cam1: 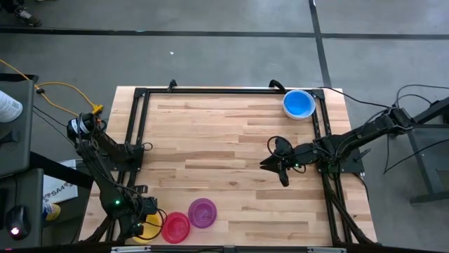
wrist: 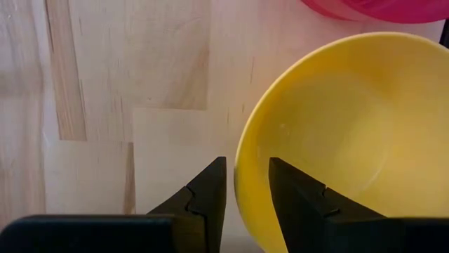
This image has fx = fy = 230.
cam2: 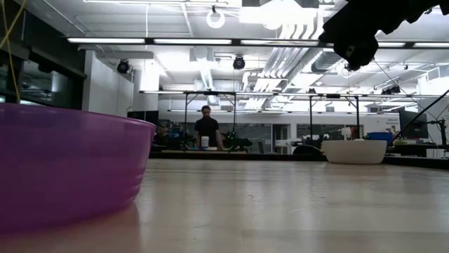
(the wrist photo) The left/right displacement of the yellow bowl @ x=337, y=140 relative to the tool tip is 63mm right.
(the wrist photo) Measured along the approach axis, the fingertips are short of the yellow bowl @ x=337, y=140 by 42mm.
